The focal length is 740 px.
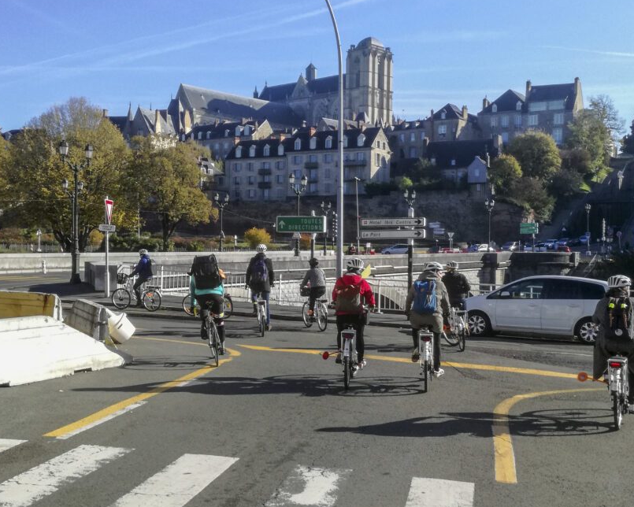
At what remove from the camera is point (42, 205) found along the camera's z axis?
5429 cm

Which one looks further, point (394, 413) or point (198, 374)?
point (198, 374)

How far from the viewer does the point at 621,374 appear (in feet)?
26.8

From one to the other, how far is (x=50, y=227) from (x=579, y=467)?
59392 millimetres

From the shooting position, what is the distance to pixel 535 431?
7958 millimetres

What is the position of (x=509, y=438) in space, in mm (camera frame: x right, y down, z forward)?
(1988, 1903, 7590)

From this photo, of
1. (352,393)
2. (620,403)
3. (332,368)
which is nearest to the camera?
(620,403)

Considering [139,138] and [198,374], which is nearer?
[198,374]

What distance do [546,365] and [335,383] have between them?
14.9 feet

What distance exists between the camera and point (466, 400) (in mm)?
9563

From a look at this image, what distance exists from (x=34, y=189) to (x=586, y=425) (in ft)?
172

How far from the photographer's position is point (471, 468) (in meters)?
6.40

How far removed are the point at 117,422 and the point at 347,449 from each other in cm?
260

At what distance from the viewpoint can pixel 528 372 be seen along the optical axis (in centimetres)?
1211

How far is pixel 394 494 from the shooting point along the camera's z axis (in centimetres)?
564

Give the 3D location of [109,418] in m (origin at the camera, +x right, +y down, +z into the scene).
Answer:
(-2.25, 1.80, 8.06)

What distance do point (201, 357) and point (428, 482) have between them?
788 centimetres

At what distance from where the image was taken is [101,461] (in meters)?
6.39

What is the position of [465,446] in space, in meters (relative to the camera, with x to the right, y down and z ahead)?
(1.45, 1.88, 7.16)

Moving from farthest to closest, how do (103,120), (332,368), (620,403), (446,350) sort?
(103,120) → (446,350) → (332,368) → (620,403)

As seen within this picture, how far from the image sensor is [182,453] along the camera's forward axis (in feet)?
22.0

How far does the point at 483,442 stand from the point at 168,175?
5900 cm

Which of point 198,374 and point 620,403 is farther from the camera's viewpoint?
point 198,374
